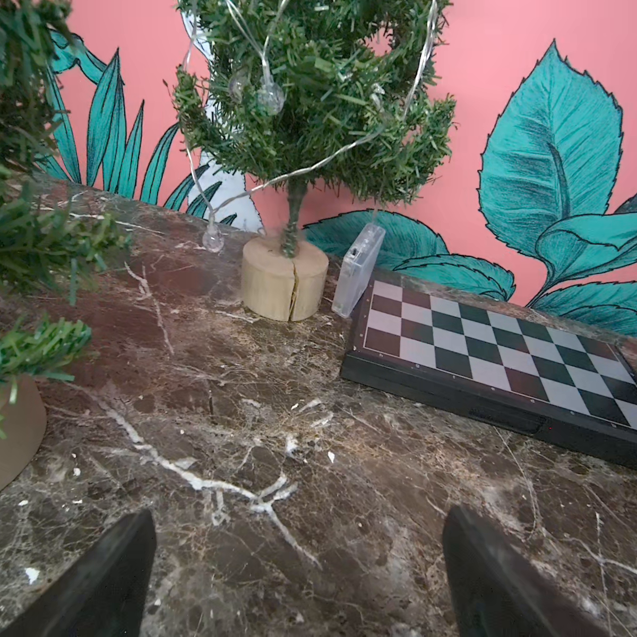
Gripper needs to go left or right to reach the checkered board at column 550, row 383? right
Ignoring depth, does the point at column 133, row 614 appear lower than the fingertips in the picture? yes
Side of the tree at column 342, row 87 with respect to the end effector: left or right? right
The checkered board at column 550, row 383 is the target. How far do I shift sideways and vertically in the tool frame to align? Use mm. right: 228 mm; down: 96 mm
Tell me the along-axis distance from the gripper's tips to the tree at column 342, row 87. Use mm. 185 mm
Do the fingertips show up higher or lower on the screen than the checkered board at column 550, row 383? lower
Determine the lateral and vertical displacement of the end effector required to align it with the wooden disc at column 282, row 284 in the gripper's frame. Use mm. left: 14 mm; down: 36 mm
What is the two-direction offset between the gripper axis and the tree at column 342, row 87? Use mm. right: 27 mm; up: 112 mm
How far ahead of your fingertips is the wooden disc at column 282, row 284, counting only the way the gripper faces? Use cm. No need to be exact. 28 cm
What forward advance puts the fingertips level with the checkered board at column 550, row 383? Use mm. 204 mm
